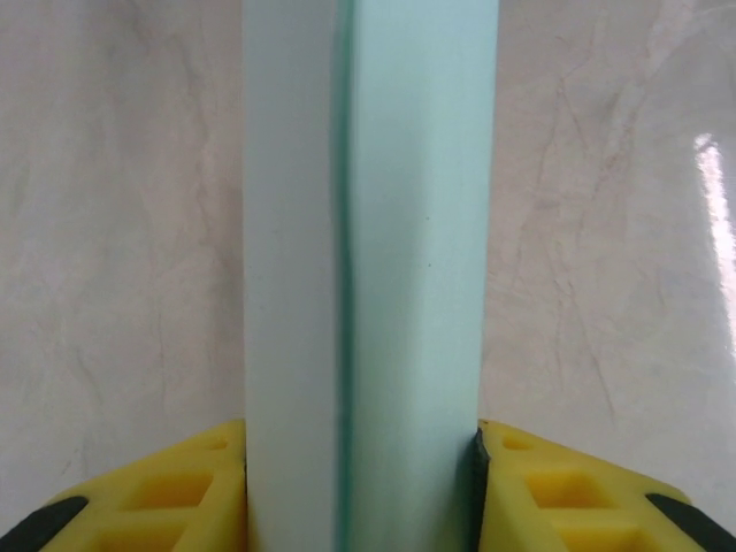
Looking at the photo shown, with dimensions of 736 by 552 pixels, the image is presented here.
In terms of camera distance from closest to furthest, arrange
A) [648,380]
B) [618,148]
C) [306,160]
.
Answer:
[306,160], [648,380], [618,148]

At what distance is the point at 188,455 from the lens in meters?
0.073

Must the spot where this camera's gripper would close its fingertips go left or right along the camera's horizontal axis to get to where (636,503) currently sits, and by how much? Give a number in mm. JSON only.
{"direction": "right", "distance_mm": 36}

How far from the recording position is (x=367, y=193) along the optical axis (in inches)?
2.48

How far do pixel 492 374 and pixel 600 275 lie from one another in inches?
2.55

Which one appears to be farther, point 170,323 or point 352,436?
point 170,323

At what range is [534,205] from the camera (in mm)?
213

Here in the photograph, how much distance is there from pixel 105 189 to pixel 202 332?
0.418ft

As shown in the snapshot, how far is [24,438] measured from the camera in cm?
27.5

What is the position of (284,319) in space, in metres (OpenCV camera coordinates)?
(-0.011, 0.006, 0.066)

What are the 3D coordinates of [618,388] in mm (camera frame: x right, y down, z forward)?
(108, 47, 188)

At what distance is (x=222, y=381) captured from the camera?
0.243 metres

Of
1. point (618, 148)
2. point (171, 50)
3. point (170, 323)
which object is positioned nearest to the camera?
point (618, 148)

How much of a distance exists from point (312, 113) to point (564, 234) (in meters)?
0.175

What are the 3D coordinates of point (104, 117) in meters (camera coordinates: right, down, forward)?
(-0.177, -0.110, 0.308)

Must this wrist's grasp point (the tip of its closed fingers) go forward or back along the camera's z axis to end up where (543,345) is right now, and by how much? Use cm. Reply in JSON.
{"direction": "forward", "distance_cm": 10.7}

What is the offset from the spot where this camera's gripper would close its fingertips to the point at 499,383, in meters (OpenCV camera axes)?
(0.061, 0.012, 0.109)

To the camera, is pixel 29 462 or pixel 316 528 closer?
pixel 316 528

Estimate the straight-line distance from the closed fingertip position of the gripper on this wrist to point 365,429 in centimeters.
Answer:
3.0

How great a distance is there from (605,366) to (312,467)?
16.8 centimetres

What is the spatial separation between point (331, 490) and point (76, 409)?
0.873 feet

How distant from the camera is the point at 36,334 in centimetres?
28.9

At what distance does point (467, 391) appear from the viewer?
74 mm

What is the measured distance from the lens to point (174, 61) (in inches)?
11.76

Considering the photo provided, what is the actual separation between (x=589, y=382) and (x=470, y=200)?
0.156 meters

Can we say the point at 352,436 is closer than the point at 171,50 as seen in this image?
Yes

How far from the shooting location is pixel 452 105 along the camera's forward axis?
6.7 cm
